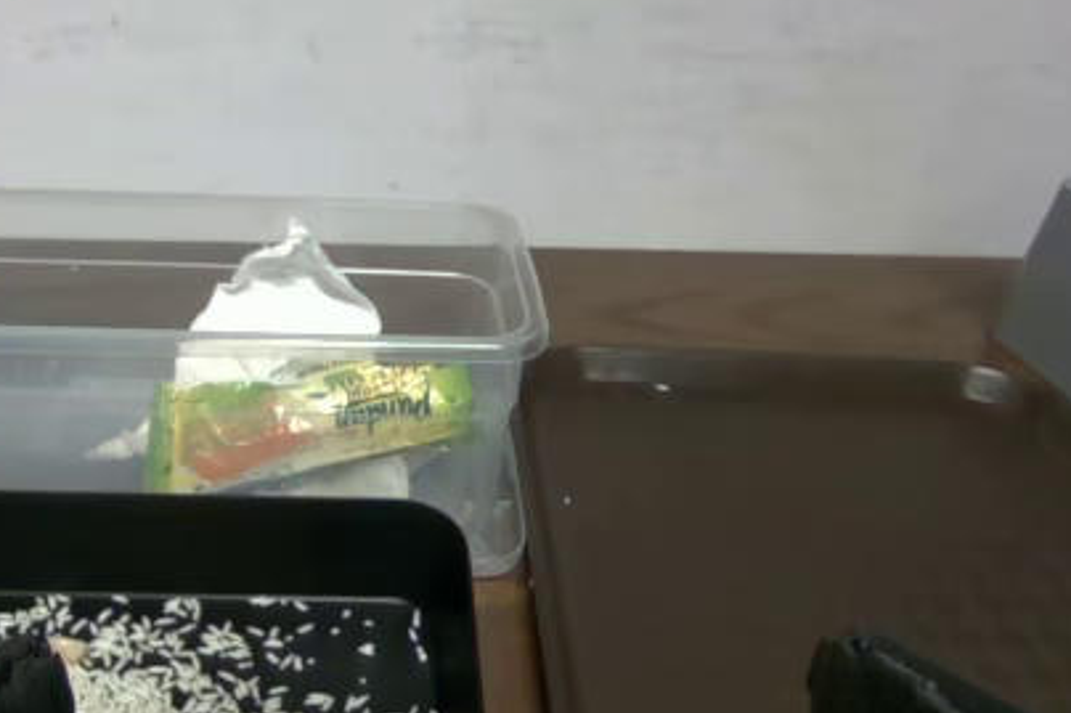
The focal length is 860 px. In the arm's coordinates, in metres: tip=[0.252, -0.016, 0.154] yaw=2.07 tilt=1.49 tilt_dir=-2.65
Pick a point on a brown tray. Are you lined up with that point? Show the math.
Brown tray: at (786, 502)
Spot straight below the gripper: below the picture
Gap right in the picture ≈ 0.171 m
Gap up in the picture ≈ 0.239 m
Picture right, in the arm's axes = (cos(yaw), sin(yaw)) = (cos(2.07), sin(2.07)) = (-0.479, 0.878)
Picture up, in the arm's axes = (-sin(yaw), cos(yaw)) = (-0.878, -0.479)
Move = gap right × picture right + gap up × picture up = 0.171 × (-0.479, 0.878) + 0.239 × (-0.878, -0.479) = (-0.292, 0.036) m
Goal = tip + move = (0.252, -0.016) + (-0.292, 0.036) = (-0.040, 0.020) m
Length of the move = √((-0.292)² + 0.036²) = 0.294 m
Lined up (within 0.02 m)? 0.294 ≥ 0.02, so no
